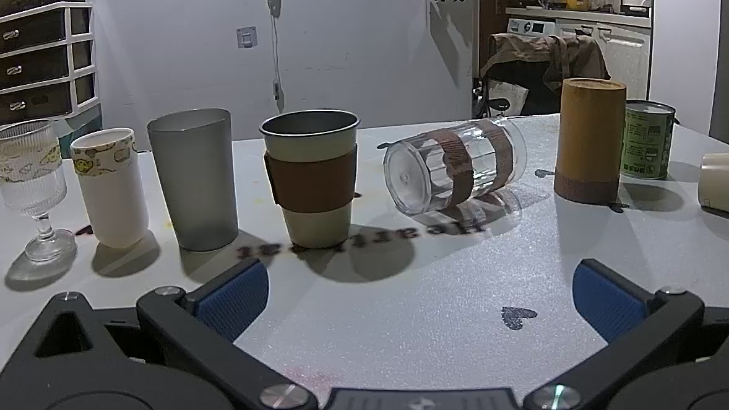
Operator: Find the distance between the brown cylinder and the camera. Roughly is fine.
Robot: 0.42 m
Operator: Give me a length estimate for the brown cylinder. Roughly is fine.
Robot: 0.12 m
